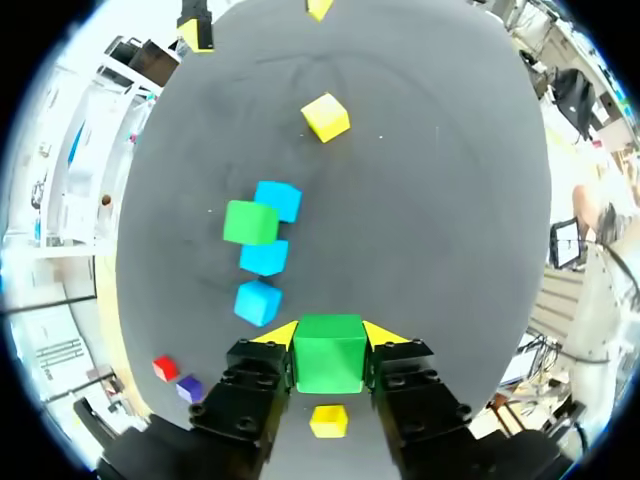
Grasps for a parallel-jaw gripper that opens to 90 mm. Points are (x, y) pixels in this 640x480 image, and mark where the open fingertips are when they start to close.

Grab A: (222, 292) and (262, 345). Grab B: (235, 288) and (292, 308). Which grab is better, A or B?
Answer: B

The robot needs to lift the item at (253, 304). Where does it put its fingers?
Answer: [[242, 271], [286, 327]]

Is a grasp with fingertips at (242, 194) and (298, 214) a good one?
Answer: Yes

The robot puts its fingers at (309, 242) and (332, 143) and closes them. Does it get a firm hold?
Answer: No

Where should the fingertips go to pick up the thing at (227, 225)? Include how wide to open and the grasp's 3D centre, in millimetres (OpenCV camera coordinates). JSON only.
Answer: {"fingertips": [[257, 263], [276, 163]], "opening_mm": 86, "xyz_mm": [-53, -26, 167]}

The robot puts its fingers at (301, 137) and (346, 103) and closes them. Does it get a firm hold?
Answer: Yes

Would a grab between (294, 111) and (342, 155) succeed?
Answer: Yes

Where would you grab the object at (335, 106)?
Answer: [[304, 137], [350, 110]]

